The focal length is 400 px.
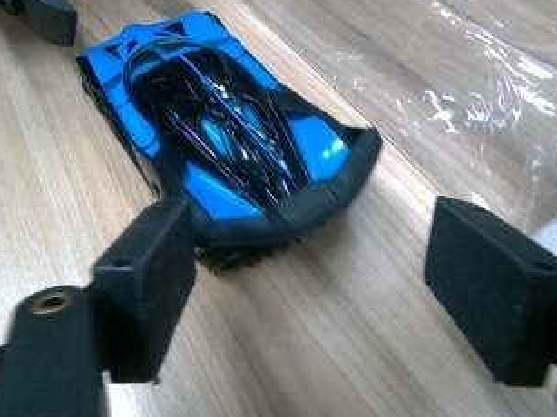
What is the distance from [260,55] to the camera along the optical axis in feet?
0.678

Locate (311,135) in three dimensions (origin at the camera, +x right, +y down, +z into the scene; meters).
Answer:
(0.011, -0.025, 0.132)

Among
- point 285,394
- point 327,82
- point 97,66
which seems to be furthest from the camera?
point 327,82

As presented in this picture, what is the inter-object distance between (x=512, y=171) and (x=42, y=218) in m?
0.187

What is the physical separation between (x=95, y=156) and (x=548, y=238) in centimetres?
17.2

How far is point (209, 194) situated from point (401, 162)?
0.281 ft

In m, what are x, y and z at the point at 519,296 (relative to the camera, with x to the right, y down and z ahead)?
(0.041, 0.015, 0.068)

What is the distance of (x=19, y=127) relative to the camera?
0.579ft

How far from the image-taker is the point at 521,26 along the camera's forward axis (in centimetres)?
22.1

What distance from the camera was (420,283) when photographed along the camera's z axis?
0.437 feet

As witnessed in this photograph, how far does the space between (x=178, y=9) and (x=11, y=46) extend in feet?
0.311

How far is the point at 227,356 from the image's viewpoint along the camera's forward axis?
11.9cm

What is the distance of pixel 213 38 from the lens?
0.165m

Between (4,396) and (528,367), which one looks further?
(528,367)

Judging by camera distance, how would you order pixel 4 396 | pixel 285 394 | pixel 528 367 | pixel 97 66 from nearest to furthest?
pixel 4 396
pixel 528 367
pixel 285 394
pixel 97 66

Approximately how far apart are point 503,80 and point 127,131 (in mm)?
176

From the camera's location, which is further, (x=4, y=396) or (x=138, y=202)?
(x=138, y=202)

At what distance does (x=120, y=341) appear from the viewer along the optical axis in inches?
2.67

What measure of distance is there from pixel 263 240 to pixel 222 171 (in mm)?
30

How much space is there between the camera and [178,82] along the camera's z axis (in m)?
0.152

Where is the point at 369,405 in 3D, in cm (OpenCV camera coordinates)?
(2.6, 5.6, 11.2)

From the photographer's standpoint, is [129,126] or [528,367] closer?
[528,367]

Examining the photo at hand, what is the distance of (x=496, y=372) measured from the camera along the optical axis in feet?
0.247
